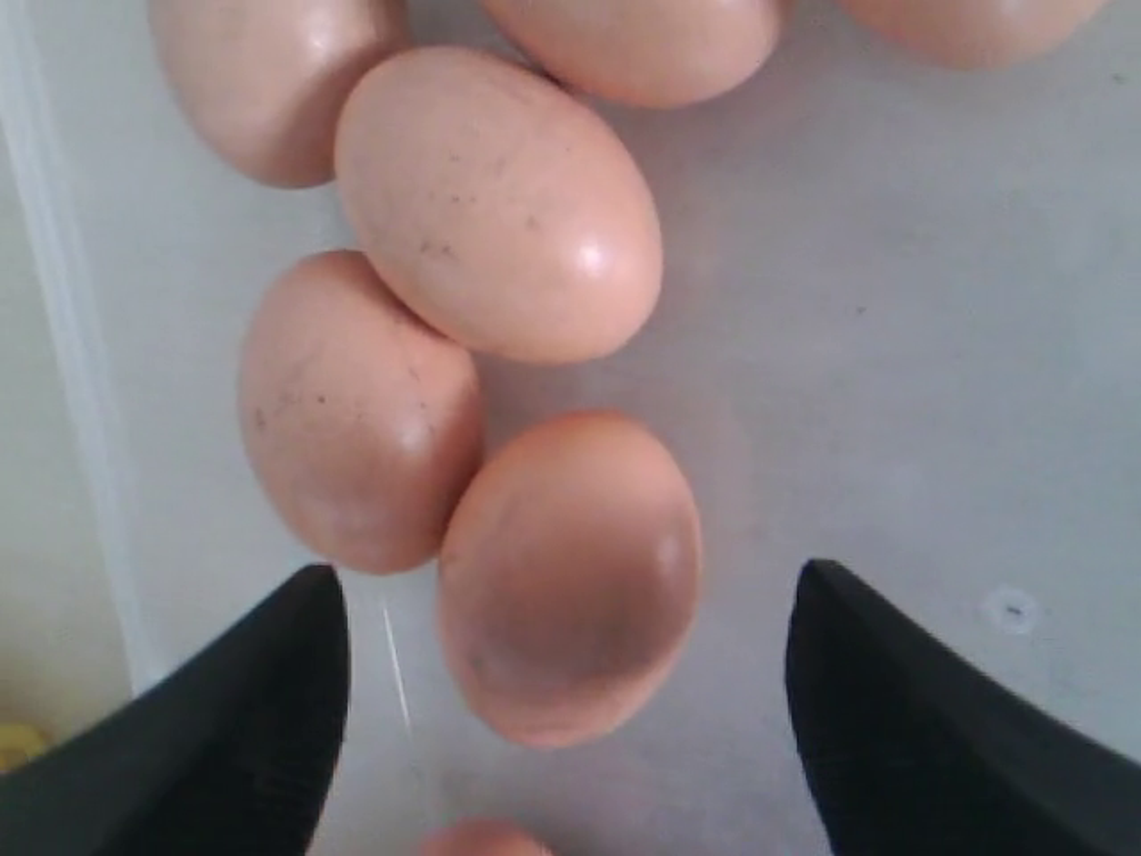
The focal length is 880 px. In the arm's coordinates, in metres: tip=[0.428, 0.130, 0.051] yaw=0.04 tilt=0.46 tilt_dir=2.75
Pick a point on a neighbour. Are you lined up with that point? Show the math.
Neighbour: pixel (355, 411)
Where the gripper would land: (588, 601)
Error right in the picture ≈ -0.042 m
Error up in the picture ≈ 0.024 m
Picture right, in the arm's axes = (cos(yaw), sin(yaw)) = (cos(0.04), sin(0.04)) = (0.999, 0.040)
Picture up, in the arm's axes = (-sin(yaw), cos(yaw)) = (-0.040, 0.999)
Move = error right × picture right + error up × picture up = -0.042 × (0.999, 0.040) + 0.024 × (-0.040, 0.999) = (-0.043, 0.022) m
Target = tip + move = (0.428, 0.130) + (-0.043, 0.022) = (0.385, 0.152) m
Length of the move = √((-0.043)² + 0.022²) = 0.048 m
Lined up (within 0.02 m)? 0.048 ≥ 0.02, so no
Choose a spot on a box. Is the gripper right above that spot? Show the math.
Box: pixel (927, 355)
Where the gripper would land: (588, 601)
Error right in the picture ≈ 0.041 m
Error up in the picture ≈ 0.034 m
Picture right, in the arm's axes = (cos(yaw), sin(yaw)) = (cos(0.04), sin(0.04)) = (0.999, 0.040)
Picture up, in the arm's axes = (-sin(yaw), cos(yaw)) = (-0.040, 0.999)
Move = error right × picture right + error up × picture up = 0.041 × (0.999, 0.040) + 0.034 × (-0.040, 0.999) = (0.040, 0.036) m
Target = tip + move = (0.428, 0.130) + (0.040, 0.036) = (0.468, 0.166) m
Length of the move = √(0.040² + 0.036²) = 0.054 m
Lined up (within 0.02 m)? 0.054 ≥ 0.02, so no
